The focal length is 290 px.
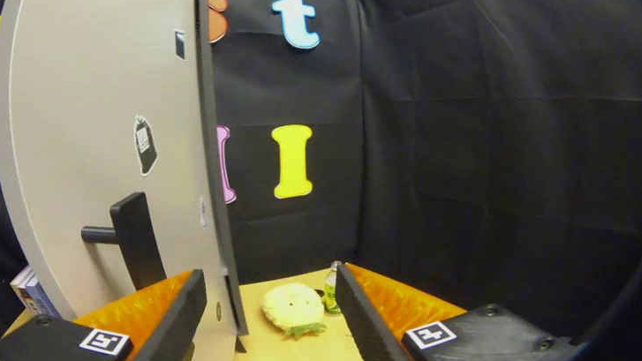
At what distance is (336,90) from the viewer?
1.207 metres

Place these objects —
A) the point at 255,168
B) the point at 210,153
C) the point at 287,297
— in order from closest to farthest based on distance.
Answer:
1. the point at 210,153
2. the point at 287,297
3. the point at 255,168

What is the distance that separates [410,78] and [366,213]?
28.06 inches

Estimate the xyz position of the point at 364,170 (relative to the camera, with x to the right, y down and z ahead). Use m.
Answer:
(0.203, -0.049, 1.344)

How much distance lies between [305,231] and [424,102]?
0.779 meters

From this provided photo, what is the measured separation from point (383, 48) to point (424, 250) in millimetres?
968

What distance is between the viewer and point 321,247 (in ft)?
4.319

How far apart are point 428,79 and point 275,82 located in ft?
1.934

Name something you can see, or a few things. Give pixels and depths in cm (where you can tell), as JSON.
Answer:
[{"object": "fluffy yellow shoe", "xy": [293, 307], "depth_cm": 70.4}, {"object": "small green bottle", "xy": [330, 288]}, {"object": "pale shoe cabinet door", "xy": [92, 112]}]

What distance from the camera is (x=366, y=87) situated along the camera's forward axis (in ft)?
4.172

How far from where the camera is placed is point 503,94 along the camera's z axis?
68.3 cm

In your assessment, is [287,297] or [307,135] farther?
[307,135]

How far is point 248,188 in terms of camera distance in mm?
1095

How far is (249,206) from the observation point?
43.75 inches

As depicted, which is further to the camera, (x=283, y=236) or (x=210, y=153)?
(x=283, y=236)

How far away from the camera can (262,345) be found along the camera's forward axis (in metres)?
0.622

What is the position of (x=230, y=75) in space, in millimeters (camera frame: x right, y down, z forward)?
(-330, -447, 970)

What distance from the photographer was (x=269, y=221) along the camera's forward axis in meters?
1.166
